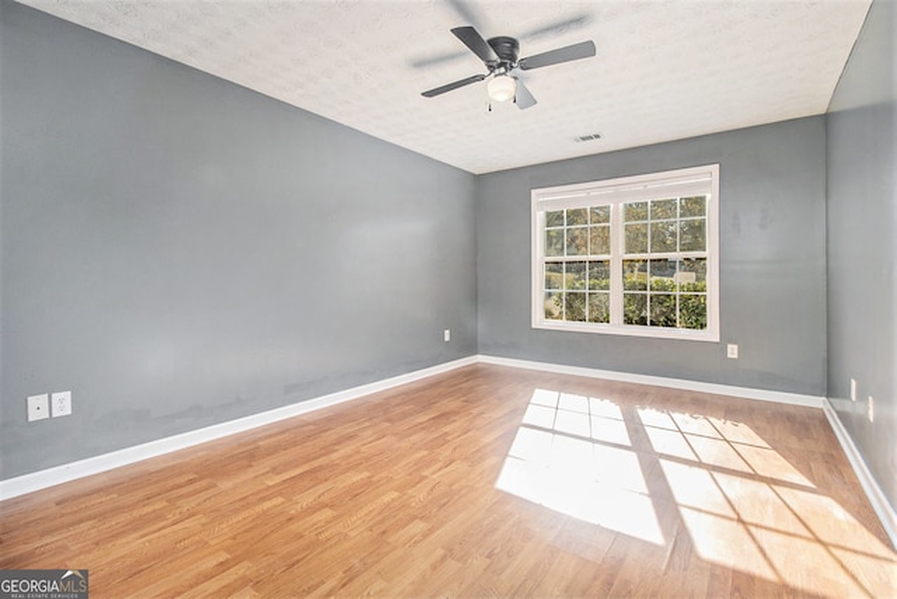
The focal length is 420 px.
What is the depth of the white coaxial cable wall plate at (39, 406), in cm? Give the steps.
Opposite edges: (38, 394), (38, 420)
Physical size ≈ 14.1 cm
Size in pixels = 420 - 394 = 26 px
Depth = focal length · physical size / size in pixels = 420 · 14.1 / 26 = 227.8 cm
